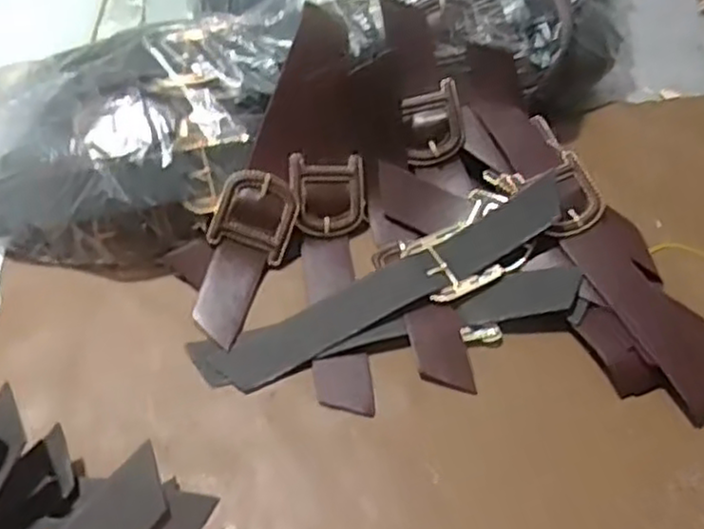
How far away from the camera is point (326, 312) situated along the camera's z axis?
16.79 inches

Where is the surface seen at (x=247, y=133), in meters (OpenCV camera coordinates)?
(-0.064, -0.080, 0.448)

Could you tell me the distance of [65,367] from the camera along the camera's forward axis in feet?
1.318

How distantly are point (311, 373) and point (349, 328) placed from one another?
3.4cm

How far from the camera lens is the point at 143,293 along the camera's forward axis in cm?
43.8

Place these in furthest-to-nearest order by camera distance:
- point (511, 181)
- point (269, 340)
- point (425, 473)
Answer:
point (511, 181) > point (269, 340) > point (425, 473)

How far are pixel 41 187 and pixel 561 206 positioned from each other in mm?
310

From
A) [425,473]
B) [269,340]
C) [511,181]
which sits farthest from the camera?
[511,181]

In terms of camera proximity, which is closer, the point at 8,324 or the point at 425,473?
the point at 425,473

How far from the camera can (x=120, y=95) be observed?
1.436 ft

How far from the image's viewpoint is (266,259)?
453 mm

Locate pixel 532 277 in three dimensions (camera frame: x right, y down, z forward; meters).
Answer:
(0.108, 0.008, 0.438)

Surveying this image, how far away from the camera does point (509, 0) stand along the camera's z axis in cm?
48.0

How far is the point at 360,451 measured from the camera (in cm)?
38.5

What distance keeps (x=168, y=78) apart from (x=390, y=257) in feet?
0.583

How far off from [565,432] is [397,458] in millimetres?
91

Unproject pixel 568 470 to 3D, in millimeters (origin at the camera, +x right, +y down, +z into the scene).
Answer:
(111, 106, 376)

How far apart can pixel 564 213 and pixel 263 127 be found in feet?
0.633

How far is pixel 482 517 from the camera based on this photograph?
0.362 meters

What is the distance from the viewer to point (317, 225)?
0.462 m

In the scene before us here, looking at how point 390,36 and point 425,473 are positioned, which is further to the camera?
point 390,36

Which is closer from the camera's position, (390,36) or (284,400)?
(284,400)

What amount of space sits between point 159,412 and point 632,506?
0.248 metres
